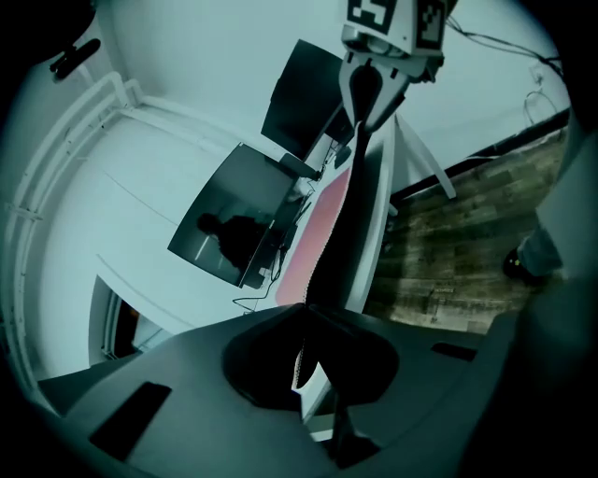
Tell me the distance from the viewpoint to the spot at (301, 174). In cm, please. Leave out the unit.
83.1
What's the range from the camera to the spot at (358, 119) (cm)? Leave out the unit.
15.6
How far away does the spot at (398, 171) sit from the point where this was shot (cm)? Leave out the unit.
86.6
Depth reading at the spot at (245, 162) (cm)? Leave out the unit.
61.3
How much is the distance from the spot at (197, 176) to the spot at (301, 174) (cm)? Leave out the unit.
66.3
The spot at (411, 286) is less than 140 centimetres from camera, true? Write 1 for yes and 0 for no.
1
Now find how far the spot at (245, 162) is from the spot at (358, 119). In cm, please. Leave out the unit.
60.9
